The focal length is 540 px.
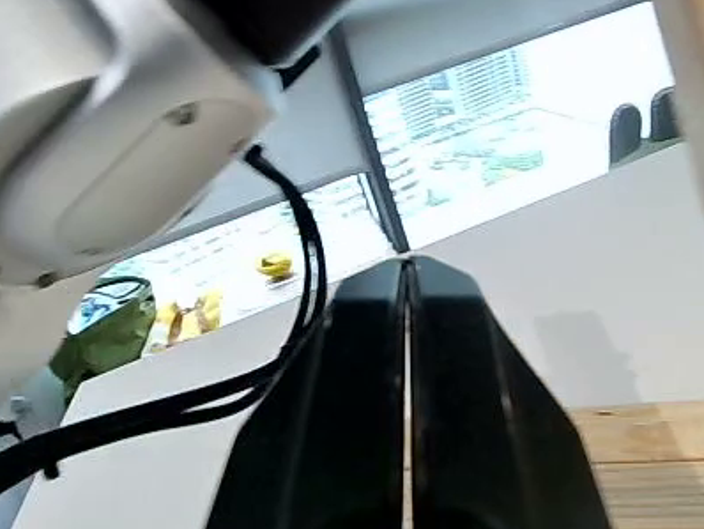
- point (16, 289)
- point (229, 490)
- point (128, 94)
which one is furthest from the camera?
point (16, 289)

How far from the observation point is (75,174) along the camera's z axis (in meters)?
0.11

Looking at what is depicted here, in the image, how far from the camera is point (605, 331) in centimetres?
35.4

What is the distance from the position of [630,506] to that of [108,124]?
0.25m

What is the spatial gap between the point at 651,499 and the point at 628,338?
0.14 meters

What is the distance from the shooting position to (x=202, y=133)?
0.12 metres

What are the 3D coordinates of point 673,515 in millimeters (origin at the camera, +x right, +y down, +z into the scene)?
(135, 106, 219)

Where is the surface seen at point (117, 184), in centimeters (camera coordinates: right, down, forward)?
(-4.9, -1.7, 11.7)

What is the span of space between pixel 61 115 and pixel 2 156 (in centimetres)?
1.3

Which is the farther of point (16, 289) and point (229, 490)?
point (16, 289)

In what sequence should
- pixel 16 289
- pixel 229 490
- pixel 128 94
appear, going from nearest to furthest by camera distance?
pixel 229 490 < pixel 128 94 < pixel 16 289

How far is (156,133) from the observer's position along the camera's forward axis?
11.1 centimetres

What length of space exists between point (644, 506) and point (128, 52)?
0.25m

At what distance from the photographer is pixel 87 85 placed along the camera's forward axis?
100mm

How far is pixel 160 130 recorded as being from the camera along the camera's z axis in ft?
0.36

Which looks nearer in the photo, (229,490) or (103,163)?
(229,490)

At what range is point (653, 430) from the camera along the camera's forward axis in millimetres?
254

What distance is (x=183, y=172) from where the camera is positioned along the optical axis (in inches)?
4.89

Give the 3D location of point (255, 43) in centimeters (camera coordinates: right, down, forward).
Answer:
(-2.1, -4.9, 11.8)

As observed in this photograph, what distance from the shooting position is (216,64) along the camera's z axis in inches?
4.17
